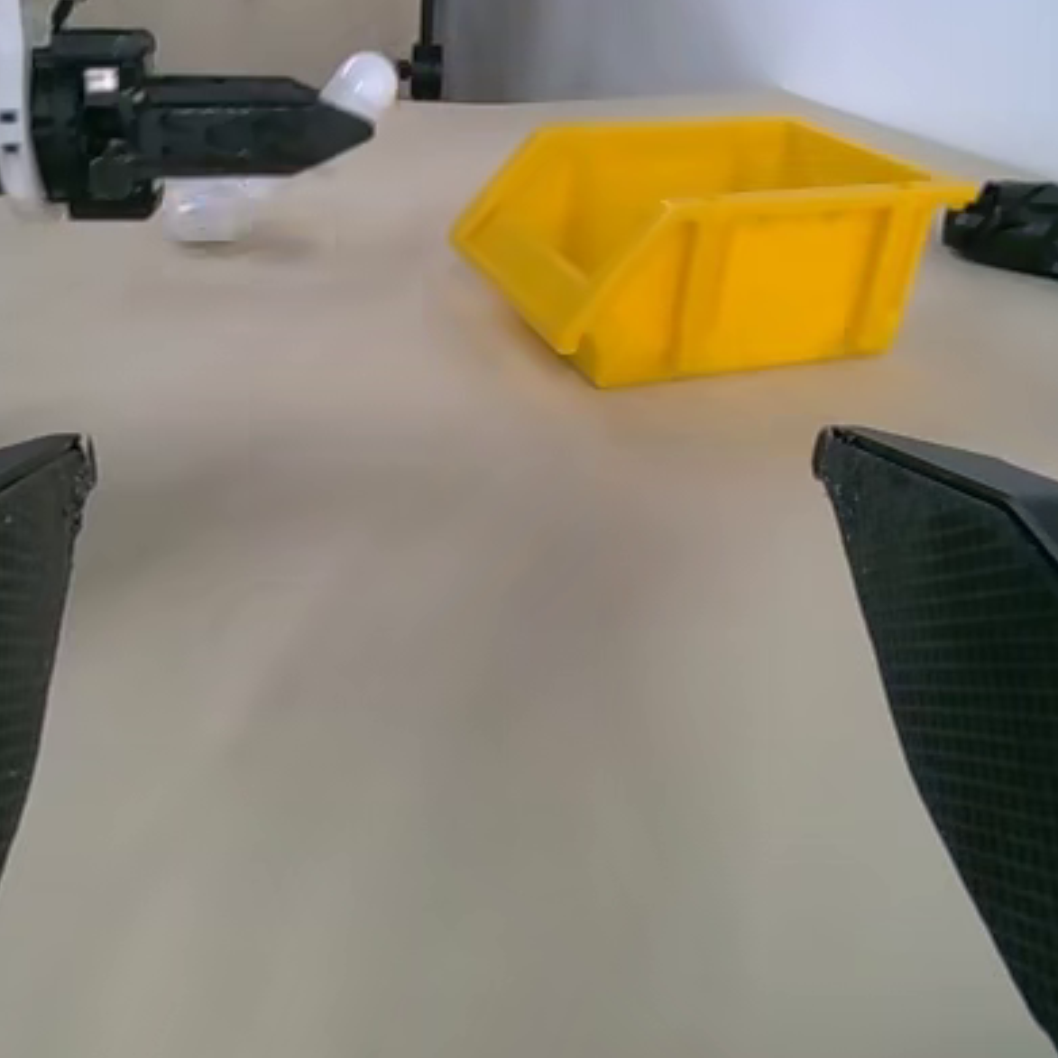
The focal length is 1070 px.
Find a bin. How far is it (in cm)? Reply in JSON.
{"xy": [723, 255], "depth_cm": 41.7}
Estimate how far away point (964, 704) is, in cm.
7.8
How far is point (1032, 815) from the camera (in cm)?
7.0
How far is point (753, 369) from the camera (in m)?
0.455
